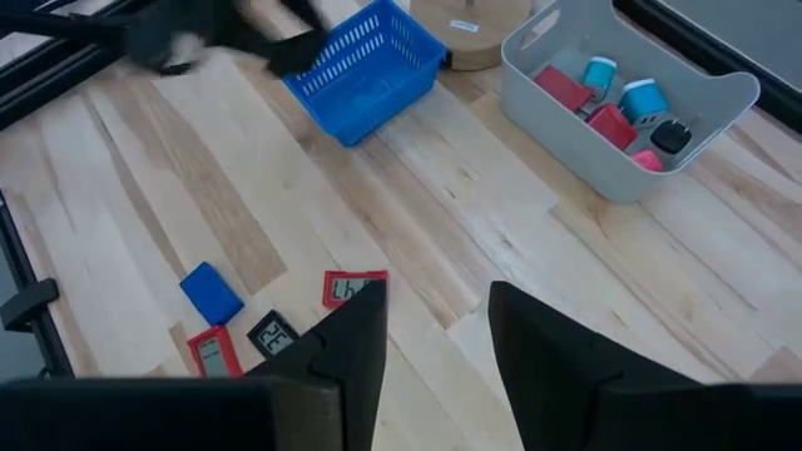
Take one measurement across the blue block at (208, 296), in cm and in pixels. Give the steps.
True size: about 3.6 cm
Edge pixels: (196, 307), (224, 283)
Size in the image = sqrt((224 - 196)^2 + (307 - 283)^2) = 37 px
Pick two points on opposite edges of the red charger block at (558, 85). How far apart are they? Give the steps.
True size: about 5.5 cm
Edge pixels: (540, 73), (584, 102)
Size in the image = sqrt((584 - 540)^2 + (102 - 73)^2) = 53 px
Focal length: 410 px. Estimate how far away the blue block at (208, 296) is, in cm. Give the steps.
Depth = focal length * true size / size in the image = 410 * 3.6 / 37 = 39.9 cm
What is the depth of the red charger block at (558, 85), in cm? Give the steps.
Depth = focal length * true size / size in the image = 410 * 5.5 / 53 = 42.5 cm
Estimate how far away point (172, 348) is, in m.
0.402
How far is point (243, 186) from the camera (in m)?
0.459
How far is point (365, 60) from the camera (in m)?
0.494
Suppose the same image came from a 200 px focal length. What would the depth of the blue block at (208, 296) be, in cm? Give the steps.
Depth = focal length * true size / size in the image = 200 * 3.6 / 37 = 19.5 cm
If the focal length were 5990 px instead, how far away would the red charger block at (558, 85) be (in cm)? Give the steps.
Depth = focal length * true size / size in the image = 5990 * 5.5 / 53 = 621.6 cm
